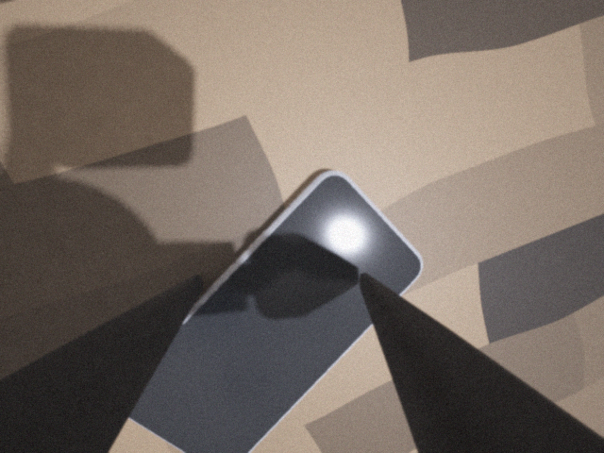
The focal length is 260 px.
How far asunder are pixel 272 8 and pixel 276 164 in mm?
63

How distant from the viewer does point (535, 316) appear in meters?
0.150

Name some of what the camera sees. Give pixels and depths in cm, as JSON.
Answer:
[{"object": "phone", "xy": [276, 321], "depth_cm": 11.7}]

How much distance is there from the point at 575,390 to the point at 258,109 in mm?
253

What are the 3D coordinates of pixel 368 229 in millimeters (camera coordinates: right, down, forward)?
(30, 2, 117)

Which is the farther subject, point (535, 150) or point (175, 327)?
point (535, 150)

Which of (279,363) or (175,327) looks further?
(279,363)

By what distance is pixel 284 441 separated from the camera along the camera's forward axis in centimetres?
13.6

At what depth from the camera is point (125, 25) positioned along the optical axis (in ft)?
0.324

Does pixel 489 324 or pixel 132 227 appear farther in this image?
pixel 489 324

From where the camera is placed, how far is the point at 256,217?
0.117m

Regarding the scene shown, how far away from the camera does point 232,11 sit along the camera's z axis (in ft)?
0.340

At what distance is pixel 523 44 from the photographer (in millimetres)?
124

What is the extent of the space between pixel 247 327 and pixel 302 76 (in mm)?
113

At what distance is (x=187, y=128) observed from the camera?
10.7 centimetres

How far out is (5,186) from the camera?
0.329 feet

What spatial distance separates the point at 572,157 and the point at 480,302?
0.302 ft

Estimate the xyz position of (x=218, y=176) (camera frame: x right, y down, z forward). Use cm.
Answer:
(-3.6, -2.2, 11.2)
